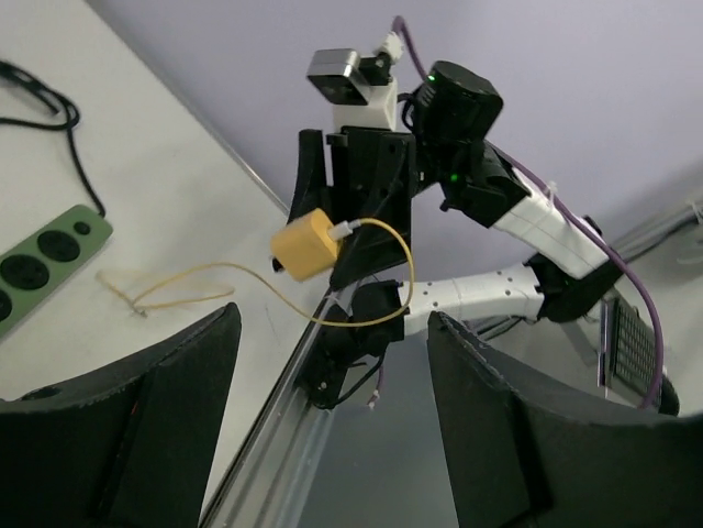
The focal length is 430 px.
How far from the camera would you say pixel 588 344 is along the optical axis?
0.838 meters

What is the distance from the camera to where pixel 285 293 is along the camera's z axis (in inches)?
26.96

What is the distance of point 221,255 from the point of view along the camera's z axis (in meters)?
0.622

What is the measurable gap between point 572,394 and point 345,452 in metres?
0.554

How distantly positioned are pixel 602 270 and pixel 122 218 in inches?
23.67

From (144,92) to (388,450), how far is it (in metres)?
0.694

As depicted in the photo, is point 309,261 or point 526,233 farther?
point 526,233

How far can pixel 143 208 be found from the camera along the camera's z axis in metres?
0.560

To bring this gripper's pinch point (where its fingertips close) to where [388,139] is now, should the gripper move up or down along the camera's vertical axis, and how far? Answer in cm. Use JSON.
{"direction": "up", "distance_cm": 11.2}

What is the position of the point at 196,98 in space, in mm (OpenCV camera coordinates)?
(-302, -330, 839)

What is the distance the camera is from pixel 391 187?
0.320m

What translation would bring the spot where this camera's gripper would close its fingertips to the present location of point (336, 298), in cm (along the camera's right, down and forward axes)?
(-1.8, 4.0, 62.8)

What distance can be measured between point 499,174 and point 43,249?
0.441 m

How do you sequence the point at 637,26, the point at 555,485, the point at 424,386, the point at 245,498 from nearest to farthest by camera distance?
the point at 555,485 < the point at 245,498 < the point at 637,26 < the point at 424,386

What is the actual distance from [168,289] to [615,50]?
0.736 m

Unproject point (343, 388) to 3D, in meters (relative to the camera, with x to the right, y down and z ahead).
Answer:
(-0.010, 0.184, 0.649)

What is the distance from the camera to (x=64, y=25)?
64.7 centimetres

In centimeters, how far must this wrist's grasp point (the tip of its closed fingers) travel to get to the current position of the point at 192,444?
6.1

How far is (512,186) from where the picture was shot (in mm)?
432

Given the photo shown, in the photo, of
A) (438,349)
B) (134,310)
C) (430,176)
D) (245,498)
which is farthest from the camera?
(134,310)

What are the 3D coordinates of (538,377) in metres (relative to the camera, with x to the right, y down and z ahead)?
(0.039, 0.023, 0.088)

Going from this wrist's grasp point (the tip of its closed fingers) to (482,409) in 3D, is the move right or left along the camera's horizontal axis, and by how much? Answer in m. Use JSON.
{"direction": "right", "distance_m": 0.033}

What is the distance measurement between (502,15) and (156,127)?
573mm

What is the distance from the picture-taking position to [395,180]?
0.322 m

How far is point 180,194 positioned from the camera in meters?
0.631

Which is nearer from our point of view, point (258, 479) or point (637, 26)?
point (258, 479)

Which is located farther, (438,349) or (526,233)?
(526,233)
